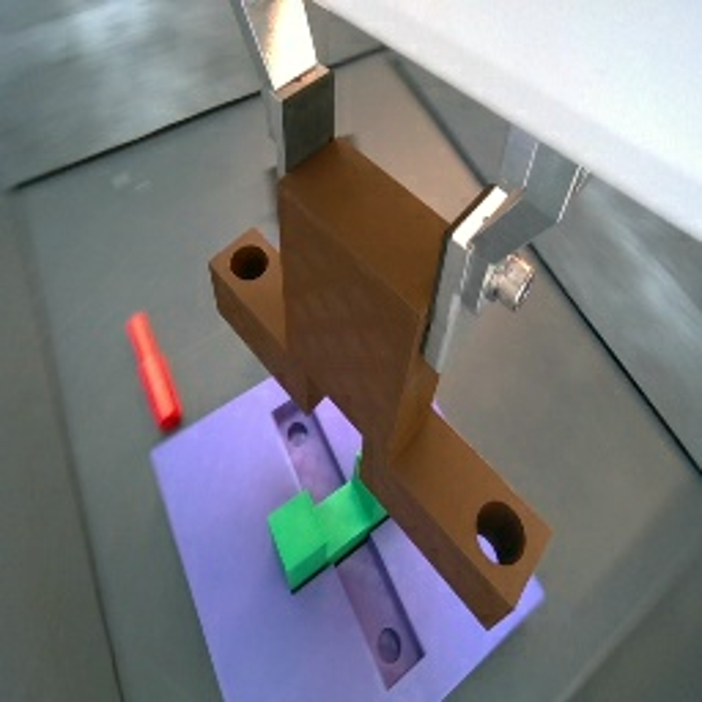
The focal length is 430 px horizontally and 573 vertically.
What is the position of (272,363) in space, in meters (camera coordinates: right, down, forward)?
(-0.038, 0.004, 0.233)

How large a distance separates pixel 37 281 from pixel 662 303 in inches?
26.86

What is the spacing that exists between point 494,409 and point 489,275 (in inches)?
14.28

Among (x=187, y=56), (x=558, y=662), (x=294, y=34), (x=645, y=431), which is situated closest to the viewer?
(x=294, y=34)

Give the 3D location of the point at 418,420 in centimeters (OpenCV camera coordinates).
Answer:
(3.3, 2.2, 18.9)

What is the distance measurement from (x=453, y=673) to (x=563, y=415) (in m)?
0.24

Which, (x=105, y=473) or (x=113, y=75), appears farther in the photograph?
(x=113, y=75)

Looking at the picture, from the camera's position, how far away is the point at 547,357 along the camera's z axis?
0.48 m

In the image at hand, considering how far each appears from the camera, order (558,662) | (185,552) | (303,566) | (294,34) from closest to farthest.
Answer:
(294,34), (303,566), (185,552), (558,662)

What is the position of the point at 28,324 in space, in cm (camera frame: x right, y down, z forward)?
(-32.0, -2.2, 43.3)

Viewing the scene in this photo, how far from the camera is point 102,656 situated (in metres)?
0.33

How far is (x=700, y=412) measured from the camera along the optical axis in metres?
0.43

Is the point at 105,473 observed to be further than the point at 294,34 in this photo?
Yes

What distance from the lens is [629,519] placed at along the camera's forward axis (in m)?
0.41

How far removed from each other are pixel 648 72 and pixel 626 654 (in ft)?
1.36

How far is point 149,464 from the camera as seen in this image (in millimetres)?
402

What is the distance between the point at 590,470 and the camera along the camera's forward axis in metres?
0.43

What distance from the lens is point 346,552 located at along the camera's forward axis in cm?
34.9

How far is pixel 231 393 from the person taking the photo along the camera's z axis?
436 millimetres

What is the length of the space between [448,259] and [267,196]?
468 millimetres

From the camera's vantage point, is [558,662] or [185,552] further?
[558,662]

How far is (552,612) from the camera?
0.37 metres

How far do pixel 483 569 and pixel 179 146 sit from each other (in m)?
0.56
